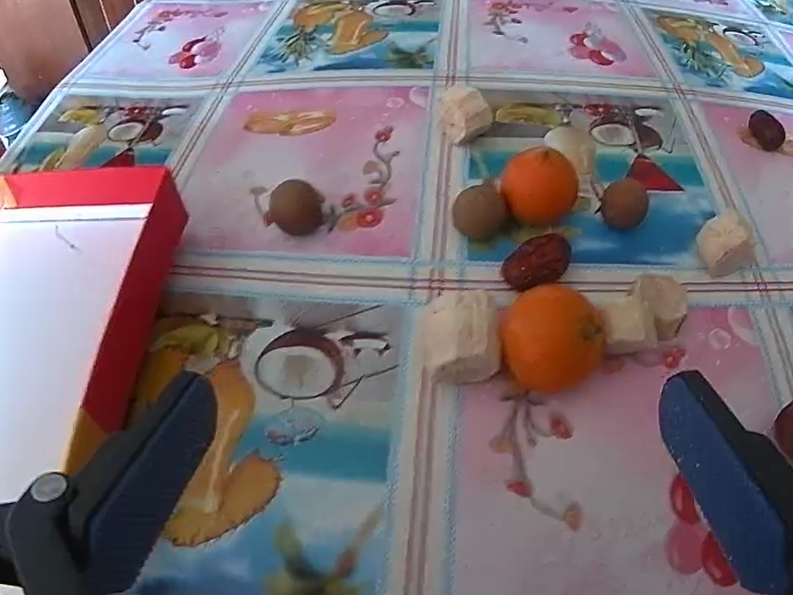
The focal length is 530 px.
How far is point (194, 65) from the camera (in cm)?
33.3
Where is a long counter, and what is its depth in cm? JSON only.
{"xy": [358, 561], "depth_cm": 13.2}
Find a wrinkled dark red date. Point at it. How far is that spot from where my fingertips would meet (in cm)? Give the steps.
Where the fingertips would meet: pixel (435, 365), depth ≈ 13.1 cm
Wrinkled dark red date: pixel (534, 261), depth ≈ 19.4 cm
Forward = object depth - fingertip depth = 19.4 - 13.1 = 6.3 cm
Right of the fingertips ≈ 3.7 cm
Down from the fingertips ≈ -2.3 cm
Straight-line distance = √(forward² + right² + down²) = √(6.3² + 3.7² + (-2.3)²) = 7.7 cm
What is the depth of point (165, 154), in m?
0.264
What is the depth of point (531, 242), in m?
0.199
